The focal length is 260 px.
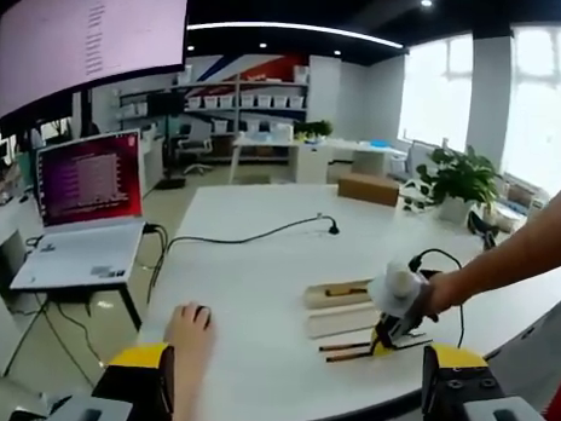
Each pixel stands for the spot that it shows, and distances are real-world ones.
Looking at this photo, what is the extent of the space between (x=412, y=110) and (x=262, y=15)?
324.6 centimetres

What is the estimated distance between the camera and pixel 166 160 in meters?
4.377

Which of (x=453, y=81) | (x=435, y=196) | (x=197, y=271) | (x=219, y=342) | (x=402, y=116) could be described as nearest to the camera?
(x=219, y=342)

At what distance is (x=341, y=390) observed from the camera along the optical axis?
32.8cm

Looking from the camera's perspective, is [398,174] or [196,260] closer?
[196,260]

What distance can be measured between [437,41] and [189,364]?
475.6cm

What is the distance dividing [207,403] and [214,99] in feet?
19.871

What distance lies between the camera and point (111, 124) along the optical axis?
5.185 meters

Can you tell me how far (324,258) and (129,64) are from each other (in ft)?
2.354

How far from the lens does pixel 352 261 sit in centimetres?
69.0

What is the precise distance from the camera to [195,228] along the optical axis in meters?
0.872

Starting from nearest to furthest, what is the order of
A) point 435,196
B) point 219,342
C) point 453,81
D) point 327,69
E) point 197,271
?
point 219,342 < point 197,271 < point 435,196 < point 453,81 < point 327,69

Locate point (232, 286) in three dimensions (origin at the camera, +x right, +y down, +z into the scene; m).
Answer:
(-0.117, 0.177, 0.585)

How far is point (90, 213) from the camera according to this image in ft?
1.840

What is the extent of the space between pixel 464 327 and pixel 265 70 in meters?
6.429

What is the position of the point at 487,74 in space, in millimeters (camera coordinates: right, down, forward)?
(2404, -1742, 1987)

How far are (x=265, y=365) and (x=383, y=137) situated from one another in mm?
5490

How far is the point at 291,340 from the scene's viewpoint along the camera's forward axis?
43.5 centimetres

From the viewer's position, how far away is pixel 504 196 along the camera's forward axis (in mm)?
1432

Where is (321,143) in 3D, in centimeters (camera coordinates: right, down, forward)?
(53.6, -92.1, 338.5)

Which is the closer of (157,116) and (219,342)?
(219,342)

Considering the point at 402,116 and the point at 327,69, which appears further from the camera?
the point at 327,69

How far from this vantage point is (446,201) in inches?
39.65
